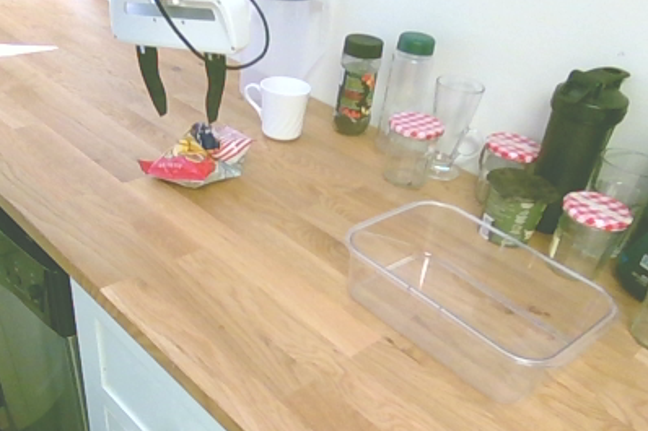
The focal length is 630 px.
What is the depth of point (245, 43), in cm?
79.1
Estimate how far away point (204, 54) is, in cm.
81.2
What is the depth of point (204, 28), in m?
0.785
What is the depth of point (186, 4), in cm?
78.2
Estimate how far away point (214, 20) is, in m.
0.773
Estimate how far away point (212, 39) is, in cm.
78.8
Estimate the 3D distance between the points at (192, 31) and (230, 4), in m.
0.067
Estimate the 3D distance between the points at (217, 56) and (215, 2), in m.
0.070
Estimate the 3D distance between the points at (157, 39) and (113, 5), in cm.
7.5
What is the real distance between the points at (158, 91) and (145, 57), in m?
0.048
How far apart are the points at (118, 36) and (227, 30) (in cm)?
17.9
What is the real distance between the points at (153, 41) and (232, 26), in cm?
12.8
